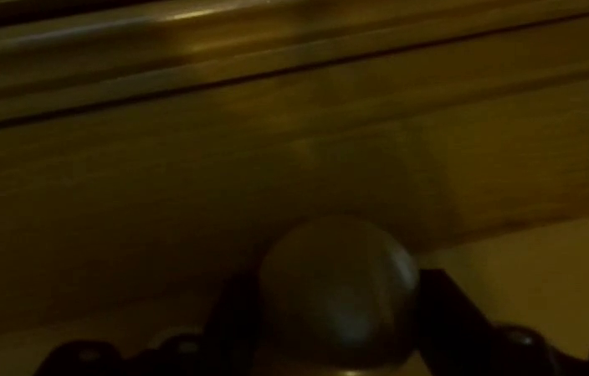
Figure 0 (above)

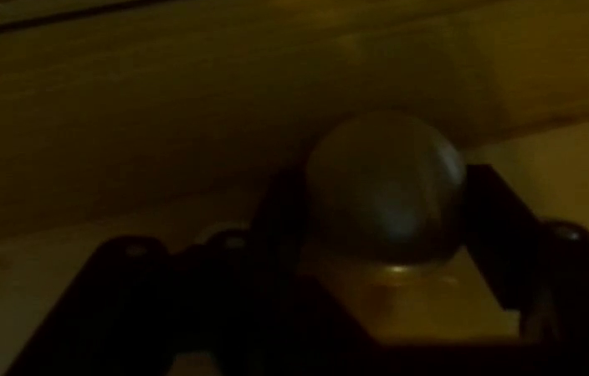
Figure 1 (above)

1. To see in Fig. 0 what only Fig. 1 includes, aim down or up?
Down
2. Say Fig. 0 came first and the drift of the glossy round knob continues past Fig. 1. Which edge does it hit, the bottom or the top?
The top
